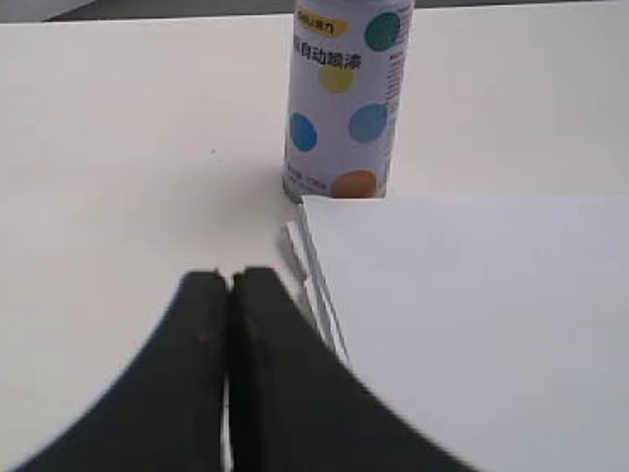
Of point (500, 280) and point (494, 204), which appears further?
point (494, 204)

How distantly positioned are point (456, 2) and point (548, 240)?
65.1 cm

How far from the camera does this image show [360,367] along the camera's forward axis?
0.37 meters

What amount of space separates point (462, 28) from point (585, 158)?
0.662 ft

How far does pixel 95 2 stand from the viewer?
900mm

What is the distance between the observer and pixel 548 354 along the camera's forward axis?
15.19 inches

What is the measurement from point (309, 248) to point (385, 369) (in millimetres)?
78

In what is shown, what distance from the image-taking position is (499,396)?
0.36m

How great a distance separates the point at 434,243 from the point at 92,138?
22.0cm

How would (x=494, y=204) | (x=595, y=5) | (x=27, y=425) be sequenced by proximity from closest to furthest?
(x=27, y=425), (x=494, y=204), (x=595, y=5)

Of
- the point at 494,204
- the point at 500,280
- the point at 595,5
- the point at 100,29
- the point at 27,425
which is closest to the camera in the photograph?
the point at 27,425

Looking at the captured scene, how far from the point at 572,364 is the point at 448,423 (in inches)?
2.69

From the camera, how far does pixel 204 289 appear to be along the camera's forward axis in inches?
4.86

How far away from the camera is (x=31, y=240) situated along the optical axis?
1.389 feet

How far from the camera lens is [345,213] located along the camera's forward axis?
0.45 metres

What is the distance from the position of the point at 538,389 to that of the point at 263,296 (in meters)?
0.27

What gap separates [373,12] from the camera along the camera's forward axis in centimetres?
39.0

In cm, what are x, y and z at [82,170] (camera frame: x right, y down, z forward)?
(-13.6, -3.7, 47.8)

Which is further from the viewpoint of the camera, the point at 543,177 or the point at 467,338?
the point at 543,177

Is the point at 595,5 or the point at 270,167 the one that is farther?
the point at 595,5

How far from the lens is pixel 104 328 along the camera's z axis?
1.242ft

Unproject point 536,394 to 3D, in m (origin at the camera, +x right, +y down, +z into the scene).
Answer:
(0.090, 0.064, 0.367)

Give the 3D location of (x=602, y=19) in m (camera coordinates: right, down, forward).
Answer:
(0.238, -0.181, 0.713)
